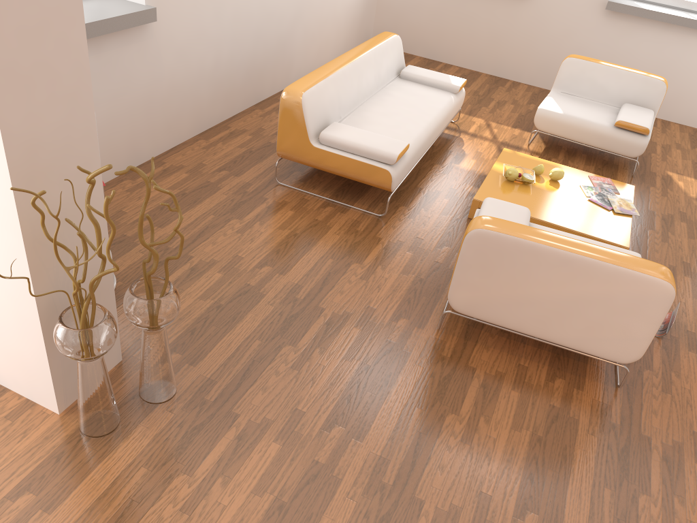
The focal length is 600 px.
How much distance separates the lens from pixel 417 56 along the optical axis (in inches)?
279

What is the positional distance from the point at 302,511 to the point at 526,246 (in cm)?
142

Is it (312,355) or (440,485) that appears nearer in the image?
(440,485)

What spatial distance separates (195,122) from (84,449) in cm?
283

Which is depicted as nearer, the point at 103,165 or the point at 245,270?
the point at 245,270

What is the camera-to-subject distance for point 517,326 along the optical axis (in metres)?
2.84

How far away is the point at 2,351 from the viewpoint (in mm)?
2278

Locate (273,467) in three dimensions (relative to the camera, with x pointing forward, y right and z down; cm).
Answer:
(227, -28, 77)

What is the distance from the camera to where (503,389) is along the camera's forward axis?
2.77 meters

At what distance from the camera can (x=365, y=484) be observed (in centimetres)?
227

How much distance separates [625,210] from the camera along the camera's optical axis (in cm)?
409

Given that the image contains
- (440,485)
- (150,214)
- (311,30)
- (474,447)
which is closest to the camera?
(440,485)

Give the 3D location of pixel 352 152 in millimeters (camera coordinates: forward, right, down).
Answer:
(3796, 24, -683)

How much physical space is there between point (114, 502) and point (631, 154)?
4.50 m

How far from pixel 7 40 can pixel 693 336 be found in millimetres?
3418

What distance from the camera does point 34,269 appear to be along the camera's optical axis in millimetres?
1961

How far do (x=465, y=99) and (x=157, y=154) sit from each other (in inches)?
128

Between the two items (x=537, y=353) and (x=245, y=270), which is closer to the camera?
(x=537, y=353)

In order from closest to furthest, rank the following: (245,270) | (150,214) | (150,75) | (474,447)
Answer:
(474,447) < (245,270) < (150,214) < (150,75)

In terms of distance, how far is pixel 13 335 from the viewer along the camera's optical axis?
2.19 metres

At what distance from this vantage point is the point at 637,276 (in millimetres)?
2524

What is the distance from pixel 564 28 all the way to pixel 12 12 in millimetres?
5988

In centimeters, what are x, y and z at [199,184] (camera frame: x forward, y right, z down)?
(394, -97, -50)
